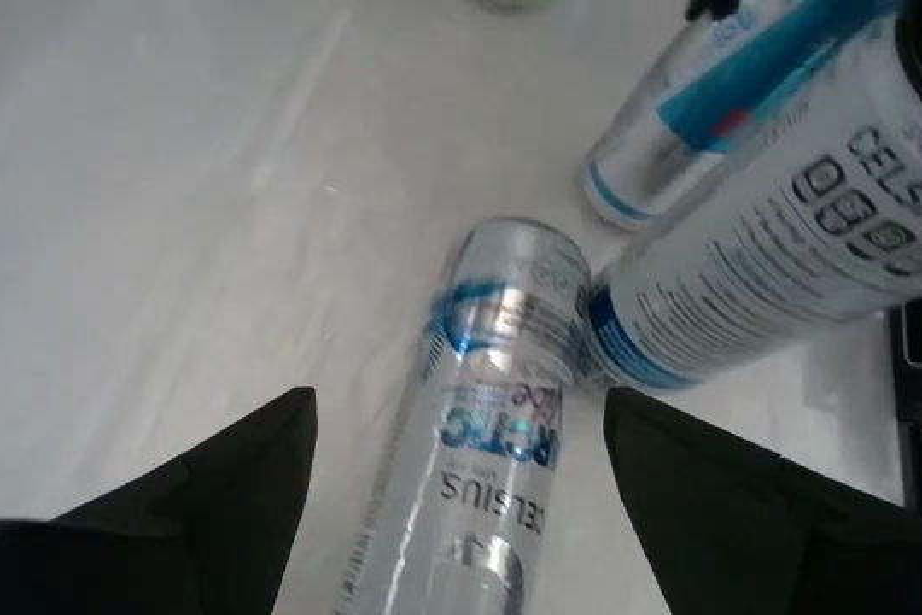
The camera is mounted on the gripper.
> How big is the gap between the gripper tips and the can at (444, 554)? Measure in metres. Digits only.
0.061
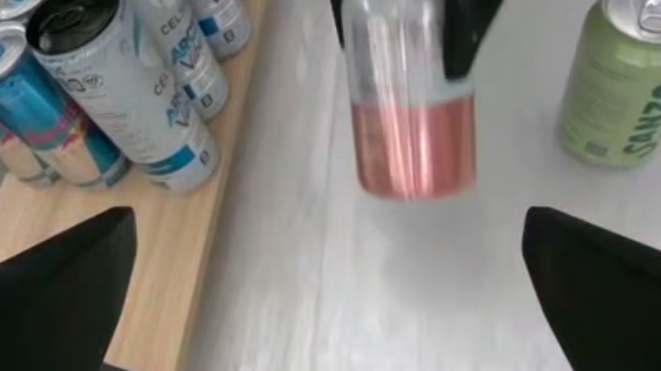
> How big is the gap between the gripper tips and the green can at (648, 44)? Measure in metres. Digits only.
0.254
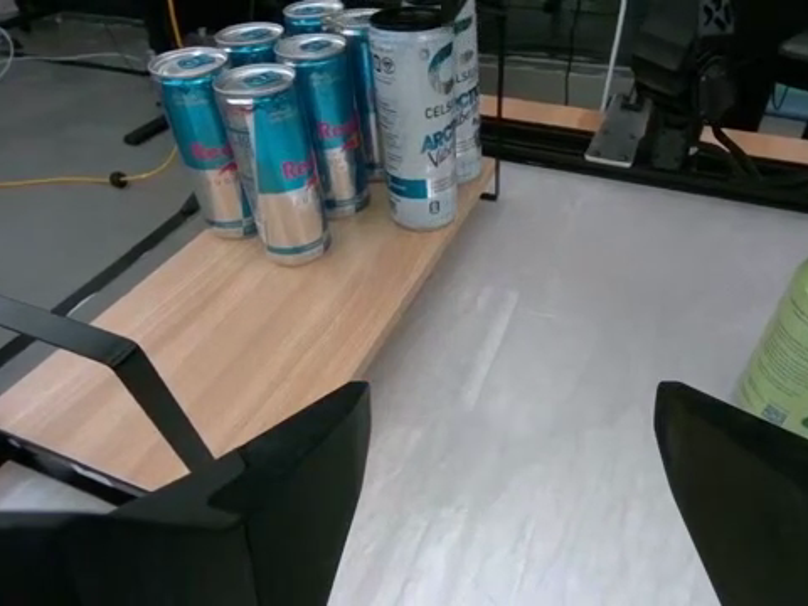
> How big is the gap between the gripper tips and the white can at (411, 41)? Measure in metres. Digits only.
0.305
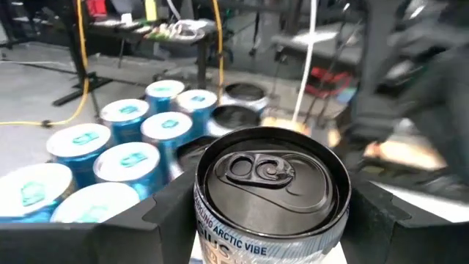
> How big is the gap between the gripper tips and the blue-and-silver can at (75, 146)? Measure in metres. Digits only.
0.191
